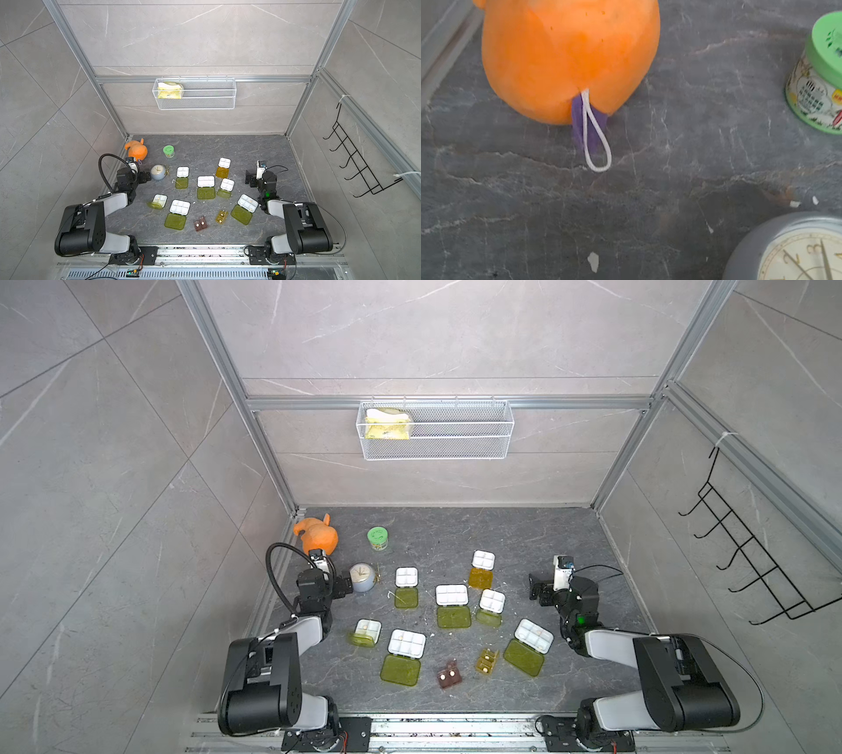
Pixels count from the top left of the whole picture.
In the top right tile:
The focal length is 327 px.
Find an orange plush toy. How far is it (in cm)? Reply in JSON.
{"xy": [567, 26], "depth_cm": 16.6}
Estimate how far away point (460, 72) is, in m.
0.255
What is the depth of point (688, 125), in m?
0.235
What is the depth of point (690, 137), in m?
0.230
